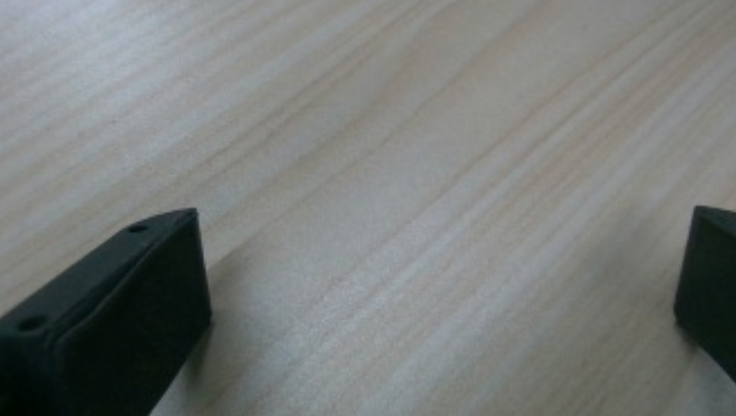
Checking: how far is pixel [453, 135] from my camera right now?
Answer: 4.7 inches
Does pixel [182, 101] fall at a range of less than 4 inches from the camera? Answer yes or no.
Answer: no
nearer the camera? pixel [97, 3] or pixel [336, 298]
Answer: pixel [336, 298]
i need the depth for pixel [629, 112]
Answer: 4.7 inches
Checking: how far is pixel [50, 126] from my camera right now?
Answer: 4.8 inches
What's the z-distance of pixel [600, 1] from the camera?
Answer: 5.4 inches
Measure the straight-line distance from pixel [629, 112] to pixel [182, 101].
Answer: 4.5 inches
